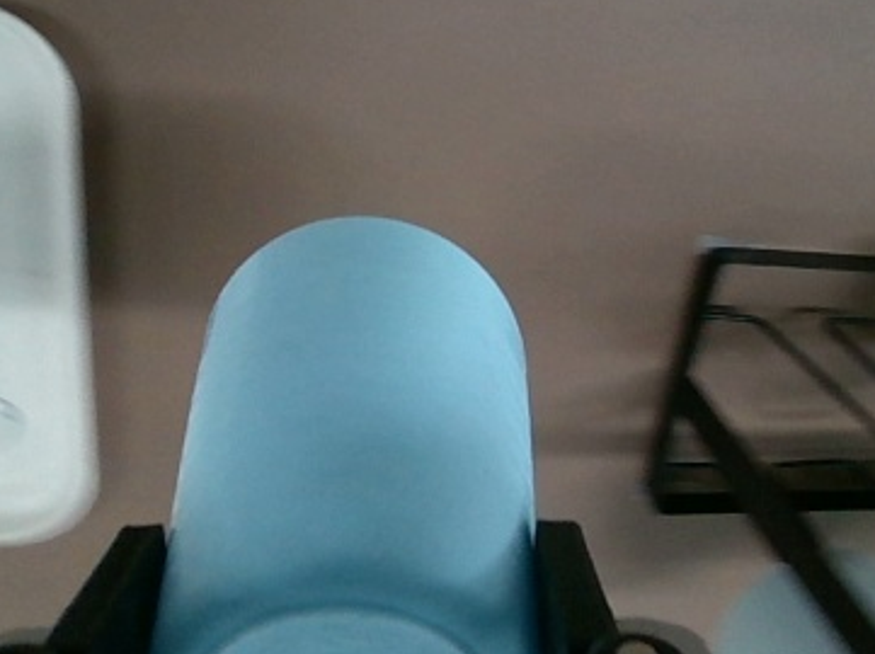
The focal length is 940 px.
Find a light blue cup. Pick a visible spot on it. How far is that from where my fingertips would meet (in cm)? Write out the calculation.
Where the fingertips would meet: pixel (351, 564), depth ≈ 16.4 cm
Light blue cup: pixel (345, 633), depth ≈ 12.0 cm
Forward = object depth − fingertip depth = 12.0 − 16.4 = -4.4 cm
Right of the fingertips ≈ 0.2 cm
Down from the fingertips ≈ -0.8 cm
Total distance = √(forward² + right² + down²) = √((-4.4)² + 0.2² + (-0.8)²) = 4.5 cm
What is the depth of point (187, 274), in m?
0.36
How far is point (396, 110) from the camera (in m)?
0.35
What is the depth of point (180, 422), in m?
0.39
